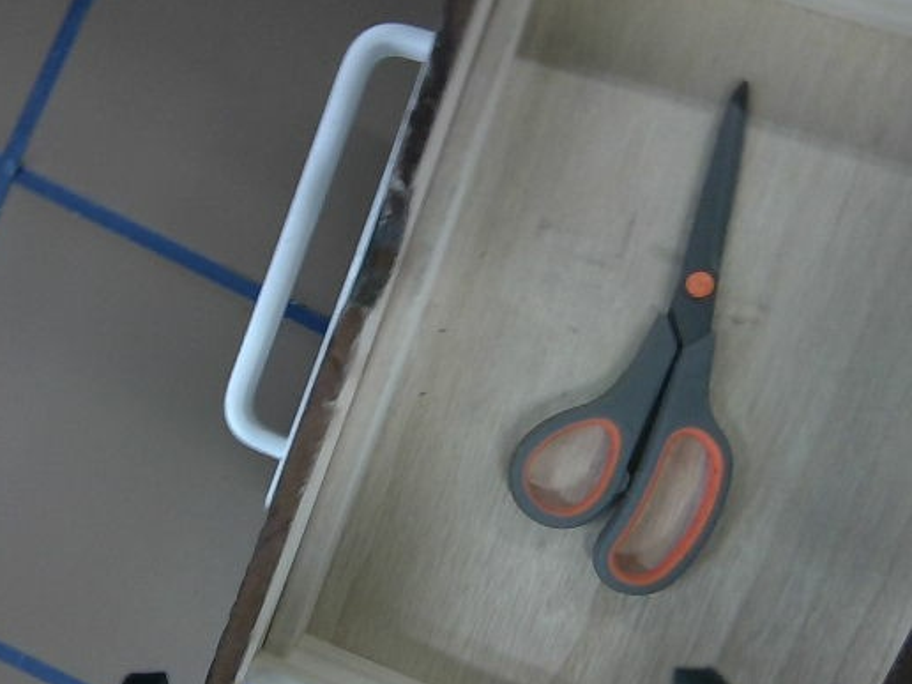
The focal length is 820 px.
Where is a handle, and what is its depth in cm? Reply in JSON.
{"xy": [661, 524], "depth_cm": 31.8}
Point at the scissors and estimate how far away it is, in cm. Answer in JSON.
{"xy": [642, 449], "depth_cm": 31.5}
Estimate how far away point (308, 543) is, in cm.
30.2
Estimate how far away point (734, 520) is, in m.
0.317
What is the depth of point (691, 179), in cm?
31.9
